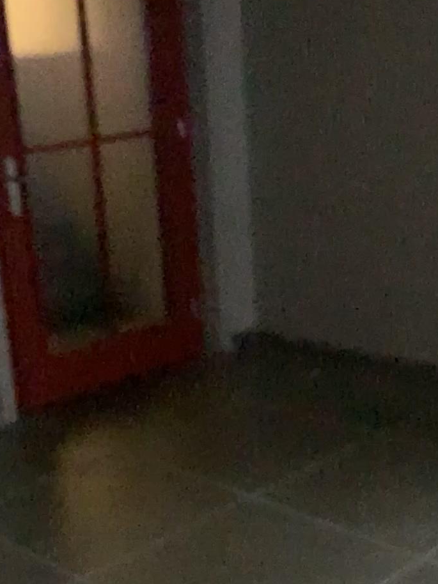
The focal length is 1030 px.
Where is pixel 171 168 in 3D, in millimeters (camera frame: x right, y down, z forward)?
(-226, -578, 4869)

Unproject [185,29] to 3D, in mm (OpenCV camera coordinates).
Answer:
(-155, -1194, 4773)

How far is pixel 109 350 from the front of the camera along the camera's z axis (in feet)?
15.4

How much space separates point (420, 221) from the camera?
4.46 metres

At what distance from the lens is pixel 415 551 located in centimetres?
295

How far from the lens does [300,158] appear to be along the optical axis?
4868 millimetres

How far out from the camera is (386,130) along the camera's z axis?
4.49 meters

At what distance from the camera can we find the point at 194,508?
3.32 metres

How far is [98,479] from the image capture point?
3.59 m

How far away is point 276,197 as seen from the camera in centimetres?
503

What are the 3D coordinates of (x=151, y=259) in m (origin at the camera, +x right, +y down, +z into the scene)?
(-0.33, -0.16, 5.01)

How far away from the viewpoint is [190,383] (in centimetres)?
457
